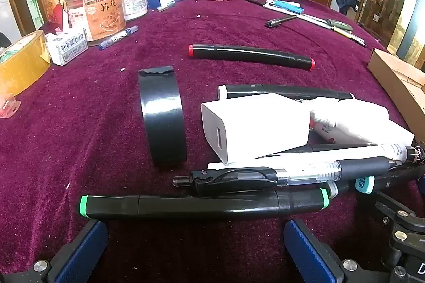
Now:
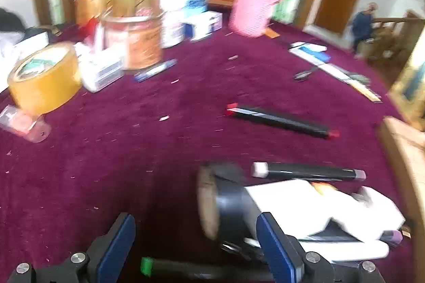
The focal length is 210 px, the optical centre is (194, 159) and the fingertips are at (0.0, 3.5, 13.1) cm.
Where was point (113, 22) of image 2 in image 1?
[71, 0]
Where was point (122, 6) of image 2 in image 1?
out of view
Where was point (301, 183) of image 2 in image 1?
[270, 96]
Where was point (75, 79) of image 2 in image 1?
[43, 58]
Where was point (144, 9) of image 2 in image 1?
out of view
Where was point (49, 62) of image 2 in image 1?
[19, 48]
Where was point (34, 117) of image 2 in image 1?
[8, 98]
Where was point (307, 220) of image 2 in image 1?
[284, 134]
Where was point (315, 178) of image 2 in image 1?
[290, 94]
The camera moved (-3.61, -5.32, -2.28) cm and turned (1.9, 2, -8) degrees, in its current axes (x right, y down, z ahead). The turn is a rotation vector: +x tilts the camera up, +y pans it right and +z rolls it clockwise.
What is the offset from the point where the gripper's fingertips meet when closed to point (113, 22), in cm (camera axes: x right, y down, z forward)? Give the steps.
Match in image 1: (71, 0)
Lens distortion: too large to triangulate
Depth ~ 20.5 cm
Right of the camera ~ -10.0 cm
Down from the camera ~ -16.9 cm
Offset = (right, down, depth) - fingertips = (-10.0, -16.9, 20.5) - (0.0, 3.5, 13.1) = (-10.0, -20.4, 7.4) cm
Between the fingers? no
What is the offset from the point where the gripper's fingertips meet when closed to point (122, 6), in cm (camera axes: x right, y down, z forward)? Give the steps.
Match in image 1: out of view, so can't triangulate
Depth ~ 19.1 cm
Right of the camera ~ -8.6 cm
Down from the camera ~ -18.3 cm
Offset = (right, down, depth) - fingertips = (-8.6, -18.3, 19.1) - (0.0, 3.5, 13.1) = (-8.6, -21.8, 6.0) cm
Between the fingers? no
